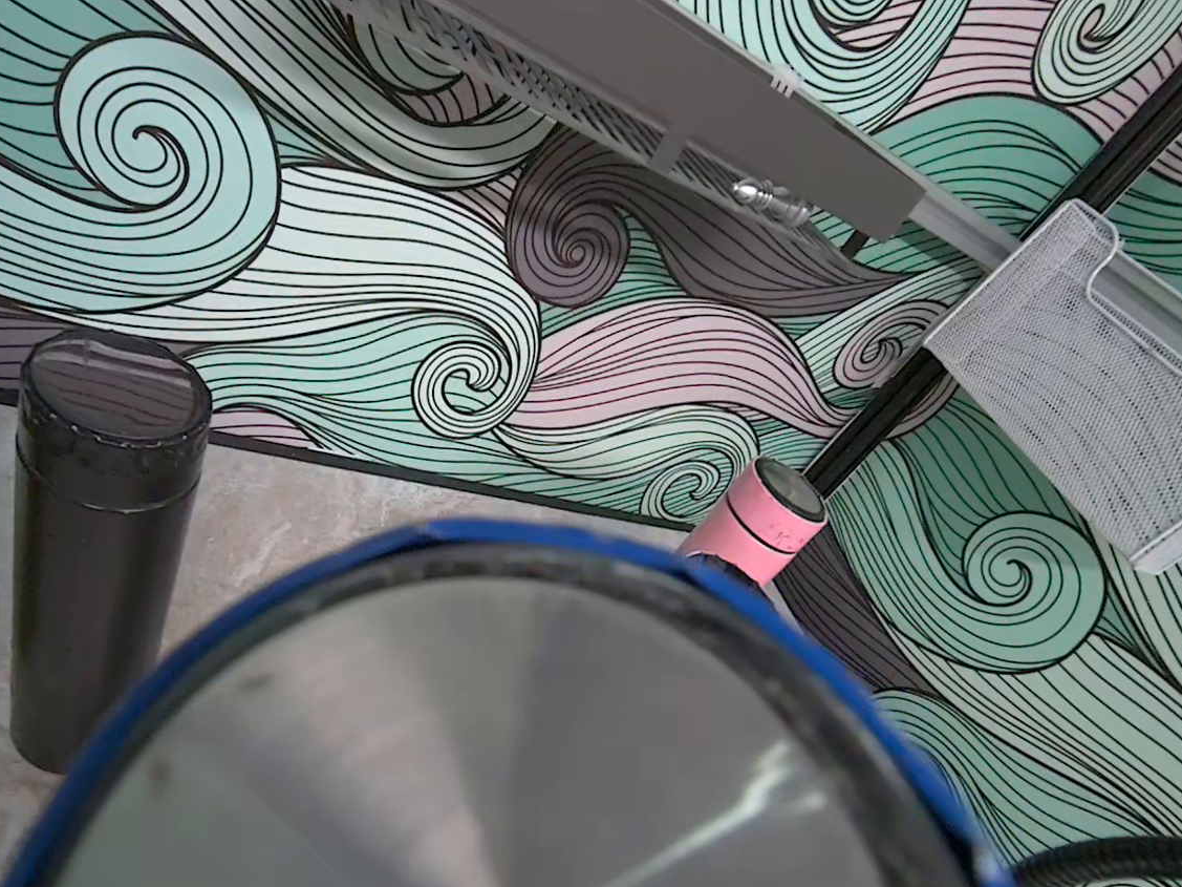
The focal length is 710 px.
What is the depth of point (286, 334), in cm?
58.7
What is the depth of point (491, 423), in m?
0.712
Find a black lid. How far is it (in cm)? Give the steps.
Position in the image: (114, 402)
Endpoints: (98, 506), (125, 335)
Span in pixels = sqrt((125 - 98)**2 + (506 - 335)**2) = 173 px
Physical span ~ 6.5 cm
Depth = focal length * physical span / span in pixels = 710 * 6.5 / 173 = 26.7 cm
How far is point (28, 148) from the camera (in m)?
0.450
